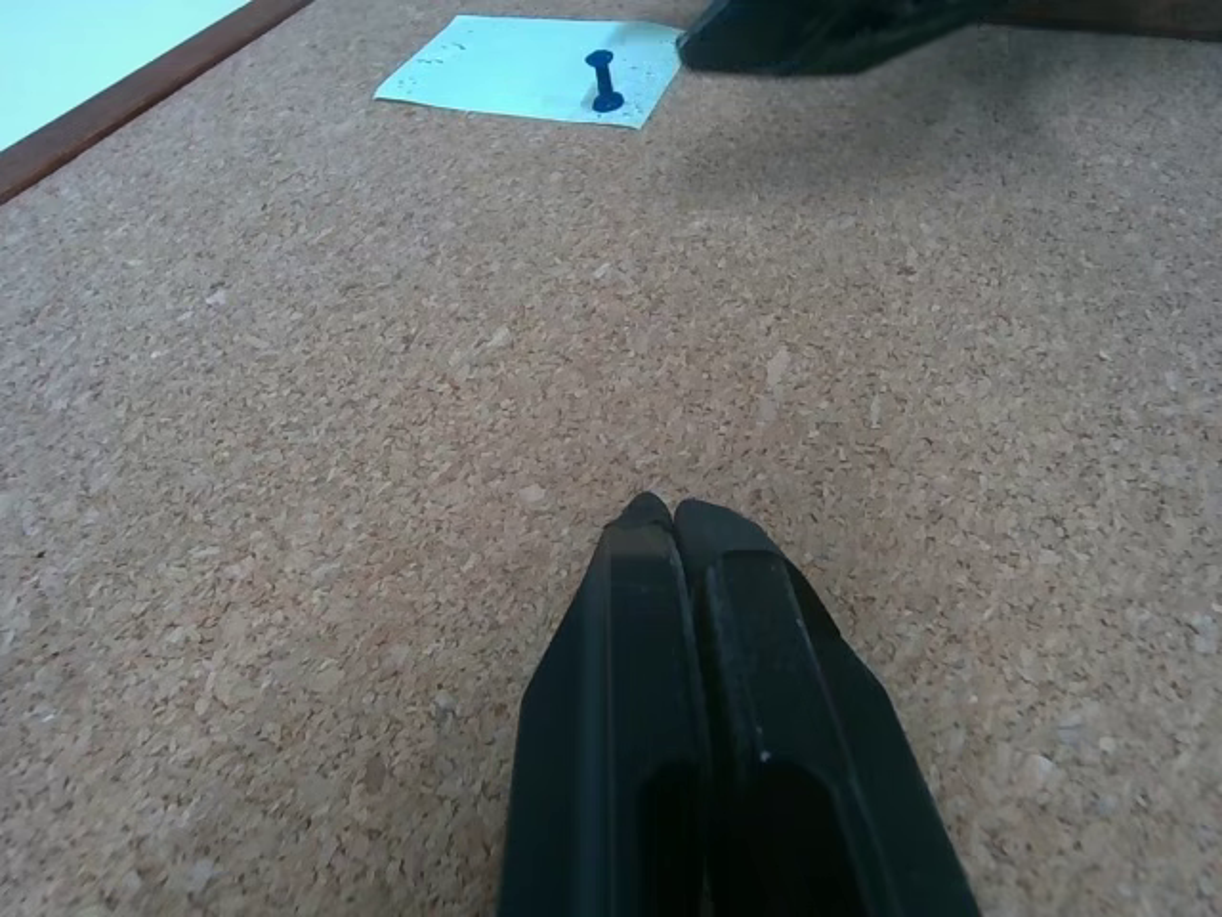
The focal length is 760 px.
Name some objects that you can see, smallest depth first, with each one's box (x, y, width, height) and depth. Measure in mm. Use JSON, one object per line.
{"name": "cork board", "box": [0, 0, 1222, 917], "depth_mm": 130}
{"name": "blue push pin", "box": [586, 50, 38, 63], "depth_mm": 184}
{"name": "light blue paper note", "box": [374, 15, 308, 113], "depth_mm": 202}

